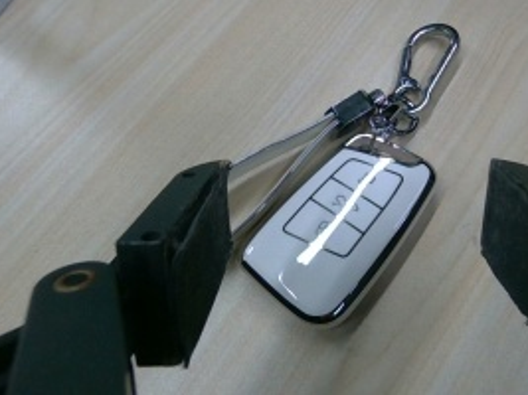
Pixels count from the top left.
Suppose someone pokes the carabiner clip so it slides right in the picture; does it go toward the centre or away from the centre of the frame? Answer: Away from the centre.
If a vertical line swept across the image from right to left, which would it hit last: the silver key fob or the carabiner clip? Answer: The silver key fob.
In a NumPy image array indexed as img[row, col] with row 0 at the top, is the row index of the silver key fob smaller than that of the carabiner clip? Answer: No.
